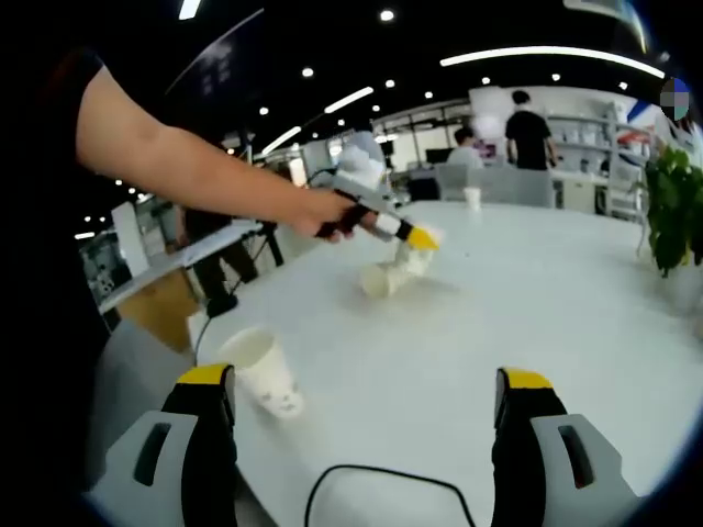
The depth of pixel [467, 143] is 85.9 in.
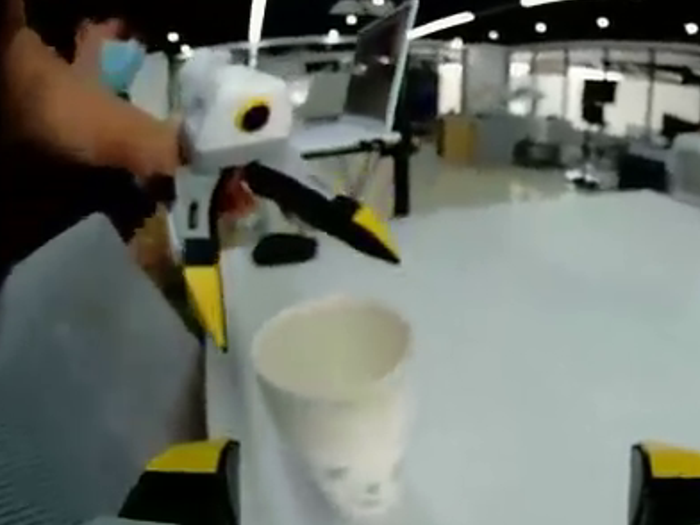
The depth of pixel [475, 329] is 13.6 in.
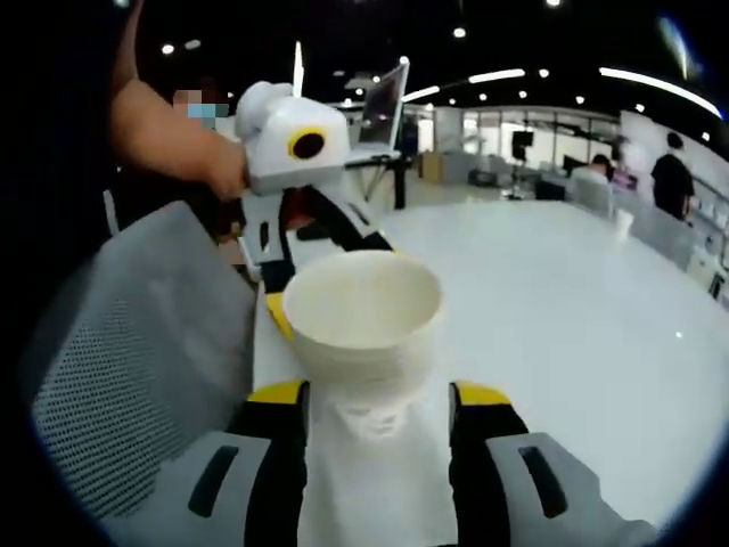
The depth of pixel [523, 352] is 7.7 in.
